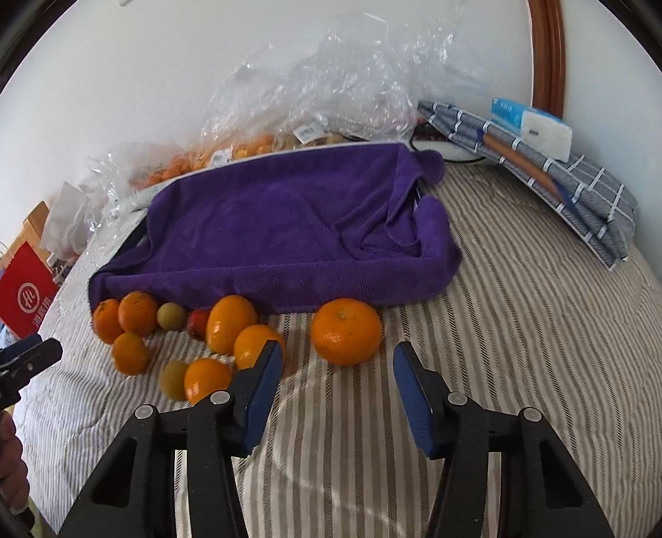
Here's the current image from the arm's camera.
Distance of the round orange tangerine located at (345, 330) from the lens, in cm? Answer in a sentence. The round orange tangerine located at (345, 330) lies at roughly 13.9 centimeters from the camera.
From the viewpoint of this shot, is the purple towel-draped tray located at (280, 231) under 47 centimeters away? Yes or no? yes
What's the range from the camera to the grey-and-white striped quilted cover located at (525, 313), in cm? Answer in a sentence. The distance between the lens and the grey-and-white striped quilted cover located at (525, 313) is 14.8 centimeters.
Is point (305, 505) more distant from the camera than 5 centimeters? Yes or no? yes
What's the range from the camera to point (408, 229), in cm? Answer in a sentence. The z-distance from the camera to point (408, 229) is 20.6 centimeters.
